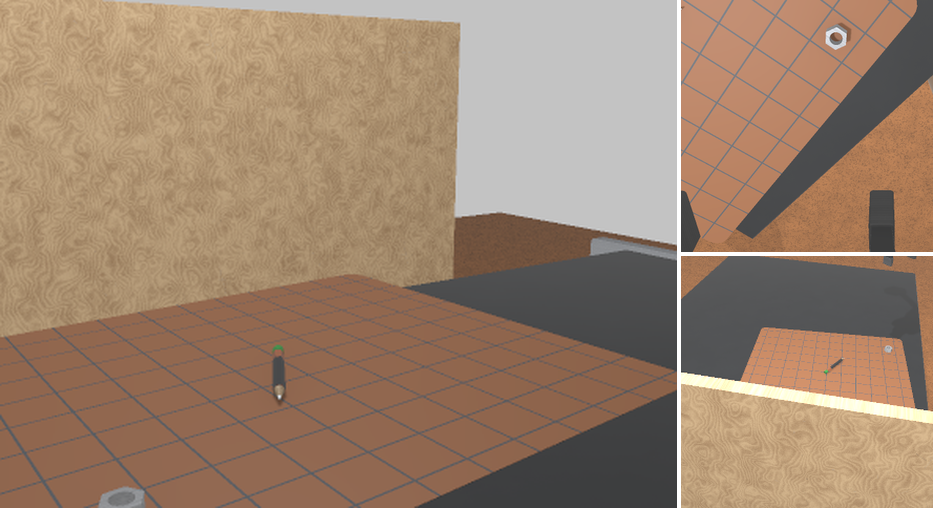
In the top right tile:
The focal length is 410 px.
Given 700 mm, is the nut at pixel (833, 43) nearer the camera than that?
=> Yes.
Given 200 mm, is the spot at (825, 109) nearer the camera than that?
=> No.
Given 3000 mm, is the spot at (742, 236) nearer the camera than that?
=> Yes.
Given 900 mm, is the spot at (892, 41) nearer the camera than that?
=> Yes.
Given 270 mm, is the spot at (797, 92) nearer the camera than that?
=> No.
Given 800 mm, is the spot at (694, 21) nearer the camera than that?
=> Yes.
